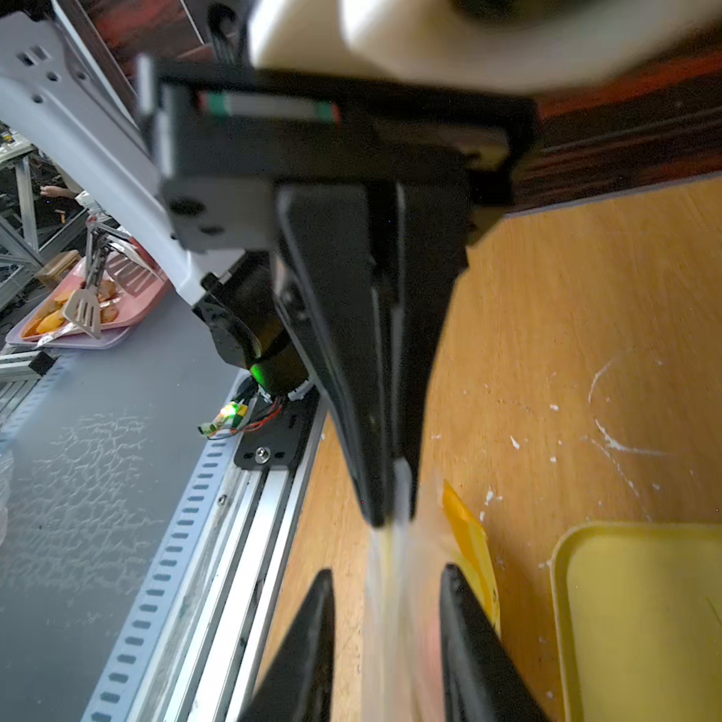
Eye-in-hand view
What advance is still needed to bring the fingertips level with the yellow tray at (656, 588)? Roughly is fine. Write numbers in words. ten centimetres
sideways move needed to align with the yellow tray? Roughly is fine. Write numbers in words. right by seventeen centimetres
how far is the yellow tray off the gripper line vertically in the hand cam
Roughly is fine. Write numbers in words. down by fourteen centimetres
